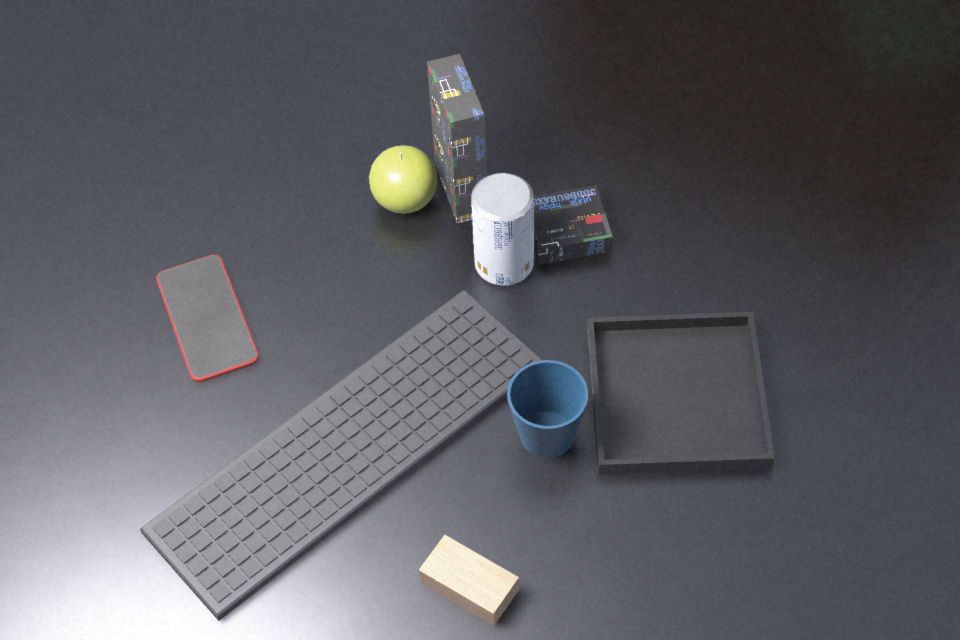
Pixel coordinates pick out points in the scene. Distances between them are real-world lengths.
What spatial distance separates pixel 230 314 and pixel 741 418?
563 millimetres

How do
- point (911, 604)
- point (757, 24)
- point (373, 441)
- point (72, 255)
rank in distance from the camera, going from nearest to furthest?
point (911, 604), point (373, 441), point (72, 255), point (757, 24)

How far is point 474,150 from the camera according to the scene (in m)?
1.795

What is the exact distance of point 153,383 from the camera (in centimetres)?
177.8

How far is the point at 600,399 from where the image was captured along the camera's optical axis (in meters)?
1.746

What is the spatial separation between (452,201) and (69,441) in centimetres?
49.7

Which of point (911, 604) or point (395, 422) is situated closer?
point (911, 604)

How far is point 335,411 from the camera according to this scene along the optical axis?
5.679ft

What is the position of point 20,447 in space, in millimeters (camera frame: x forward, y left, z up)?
(1737, 481, -133)

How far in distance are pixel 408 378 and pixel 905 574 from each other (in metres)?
0.542

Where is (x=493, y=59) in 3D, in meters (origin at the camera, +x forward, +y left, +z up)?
(2.034, -0.017, 0.319)

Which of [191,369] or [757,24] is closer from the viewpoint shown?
[191,369]

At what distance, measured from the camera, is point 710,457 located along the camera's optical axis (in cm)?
168.2

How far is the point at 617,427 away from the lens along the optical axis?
1.726m

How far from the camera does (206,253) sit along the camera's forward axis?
187.6 cm

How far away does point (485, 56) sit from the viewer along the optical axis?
6.683 feet

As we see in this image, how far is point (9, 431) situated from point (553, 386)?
0.574 metres

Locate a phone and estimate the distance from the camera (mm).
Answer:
(207, 318), 1814 mm
